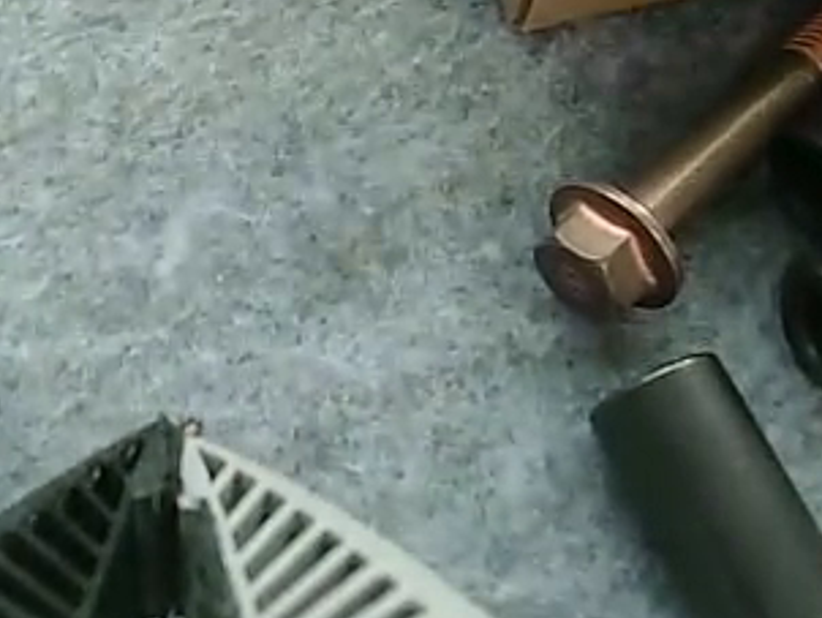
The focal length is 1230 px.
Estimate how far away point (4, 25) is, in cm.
19.2
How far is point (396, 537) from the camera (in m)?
0.16
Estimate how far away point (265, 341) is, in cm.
17.1
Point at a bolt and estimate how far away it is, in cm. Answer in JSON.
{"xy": [714, 148], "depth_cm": 16.5}
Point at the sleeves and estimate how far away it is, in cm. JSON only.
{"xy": [719, 499], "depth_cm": 14.5}
